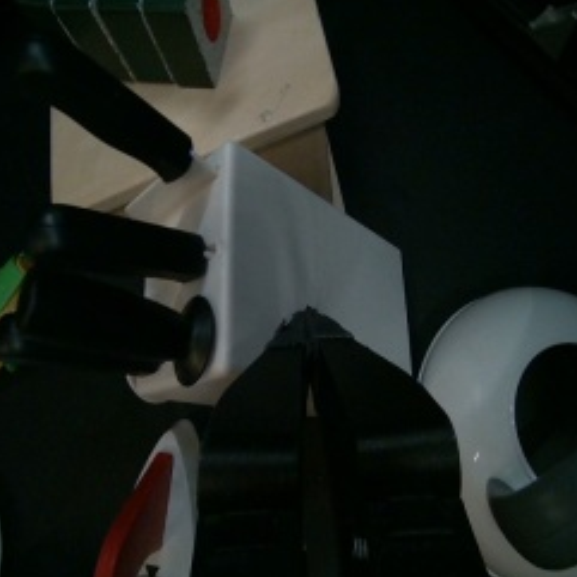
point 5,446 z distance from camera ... 0.278 meters
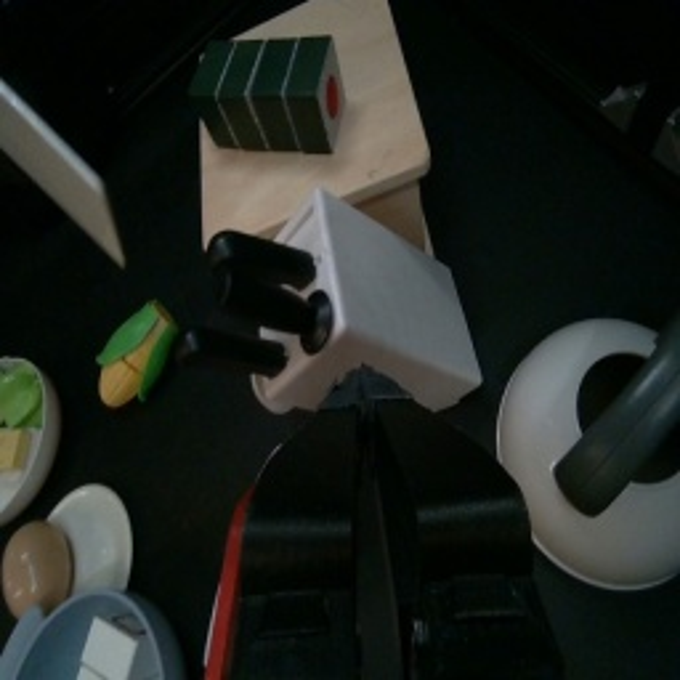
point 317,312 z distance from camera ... 0.200 meters
